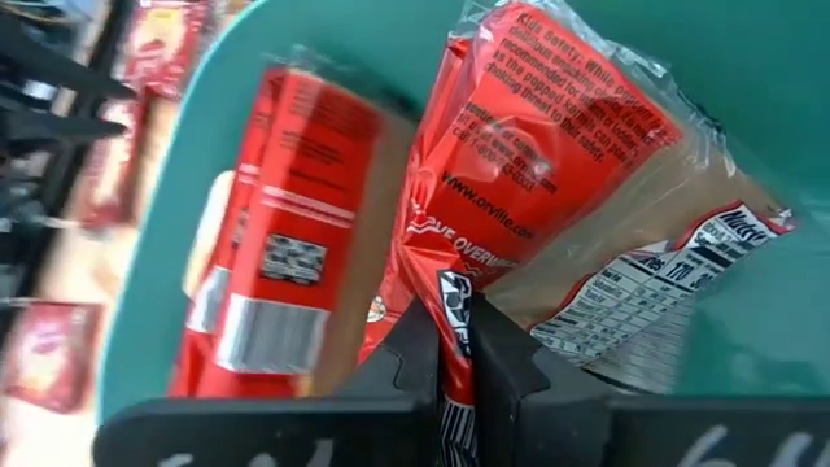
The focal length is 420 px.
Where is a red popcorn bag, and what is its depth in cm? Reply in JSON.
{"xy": [47, 362], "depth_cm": 43.3}
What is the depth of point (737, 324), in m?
0.16
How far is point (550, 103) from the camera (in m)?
0.09
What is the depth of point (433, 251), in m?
0.10
